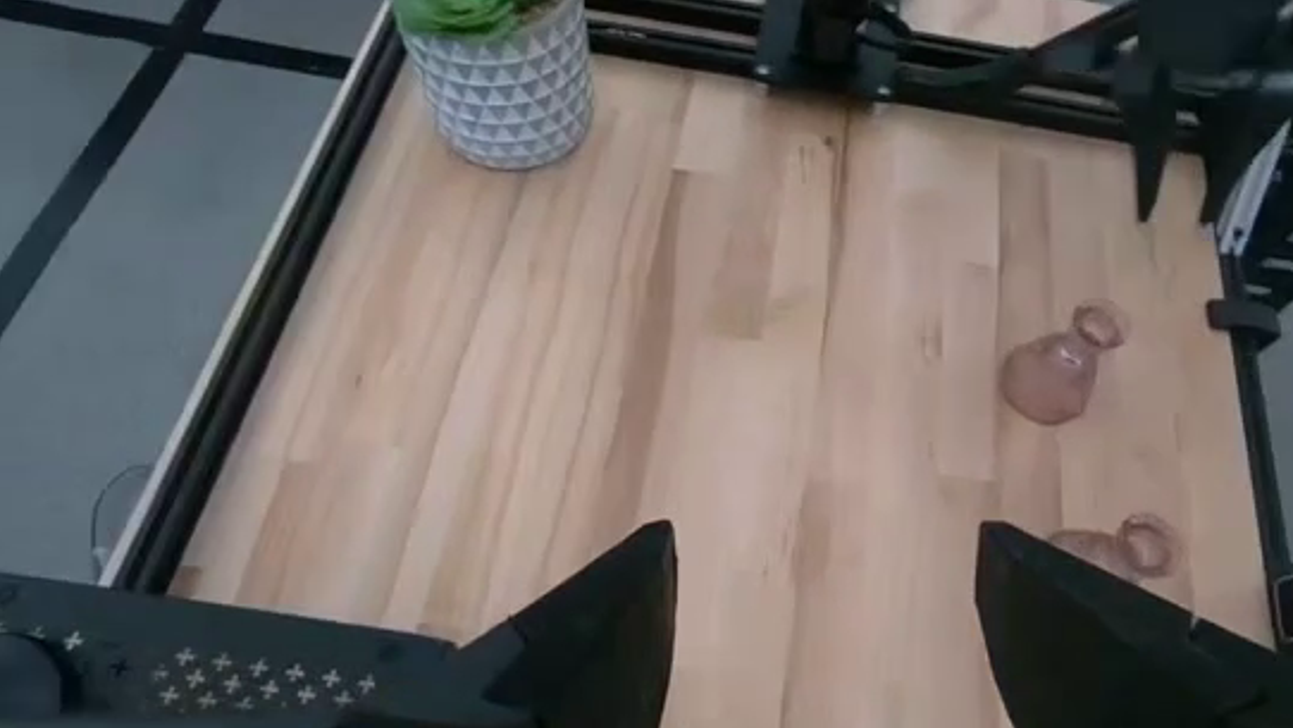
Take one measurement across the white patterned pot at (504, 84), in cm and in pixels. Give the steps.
Actual size ≈ 11.7 cm
Edges: (436, 108), (589, 71)
Apparent size = sqrt((589 - 436)^2 + (108 - 71)^2) = 157 px
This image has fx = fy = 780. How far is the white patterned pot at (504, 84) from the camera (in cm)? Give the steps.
Depth = focal length * actual size / apparent size = 780 * 11.7 / 157 = 58.1 cm
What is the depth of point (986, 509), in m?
0.548
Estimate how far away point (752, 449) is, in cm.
54.8
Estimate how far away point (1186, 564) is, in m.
0.546
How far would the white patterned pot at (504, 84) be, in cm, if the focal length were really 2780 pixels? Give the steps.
Depth = focal length * actual size / apparent size = 2780 * 11.7 / 157 = 207.2 cm
